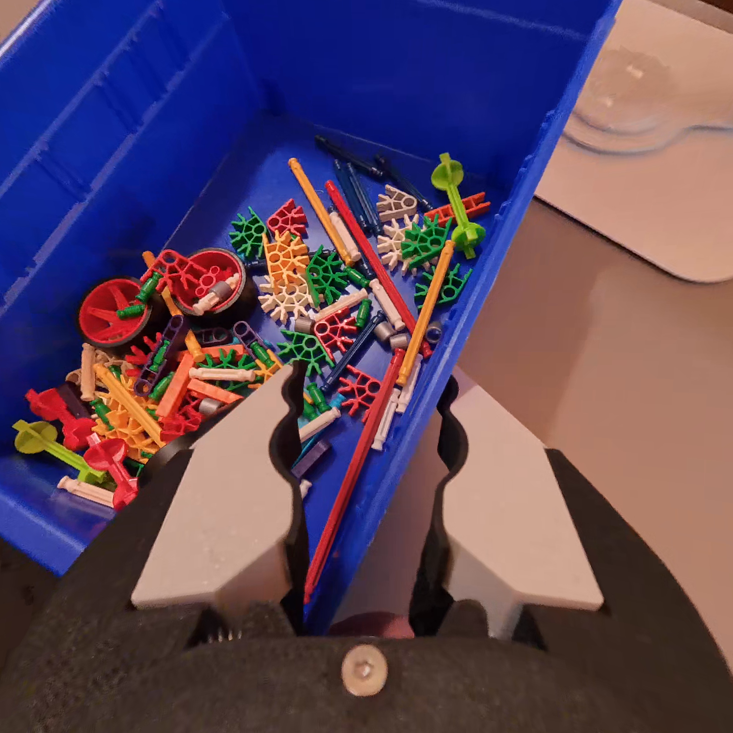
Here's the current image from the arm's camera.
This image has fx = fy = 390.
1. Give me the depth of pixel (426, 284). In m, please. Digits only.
0.222
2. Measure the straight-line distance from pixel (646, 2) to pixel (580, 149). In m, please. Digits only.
0.128
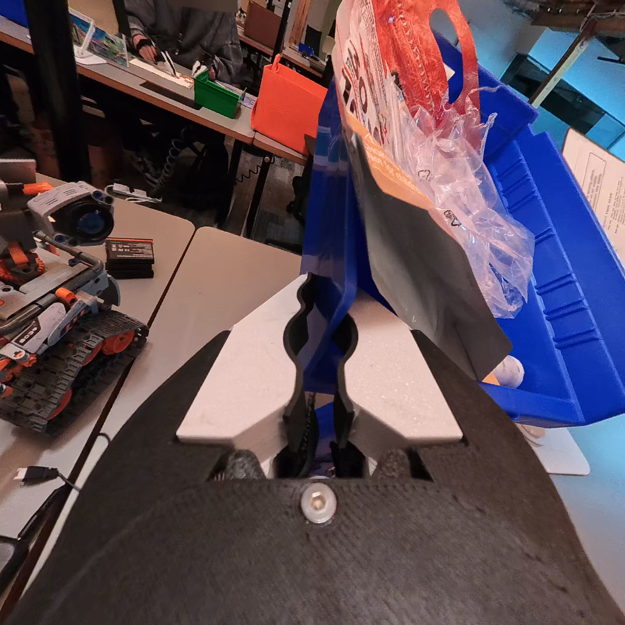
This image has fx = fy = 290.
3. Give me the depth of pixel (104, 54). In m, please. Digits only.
1.332
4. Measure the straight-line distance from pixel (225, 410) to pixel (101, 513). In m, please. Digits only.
0.027
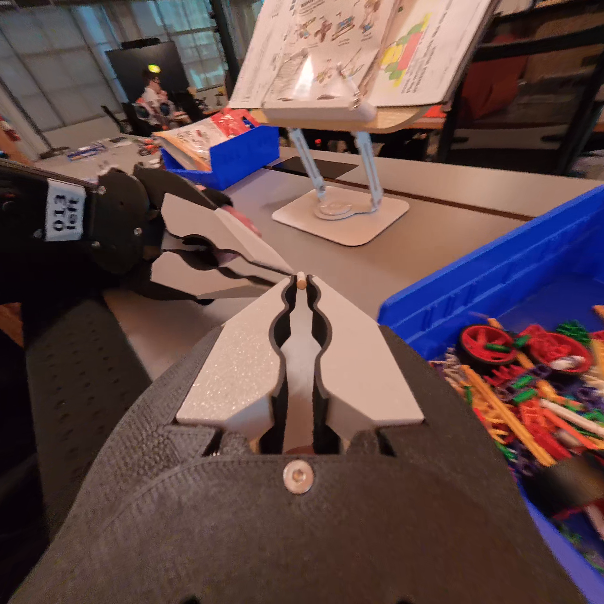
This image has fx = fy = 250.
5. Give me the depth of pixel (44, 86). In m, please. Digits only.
4.740
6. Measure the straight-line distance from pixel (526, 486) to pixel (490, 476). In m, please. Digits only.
0.157
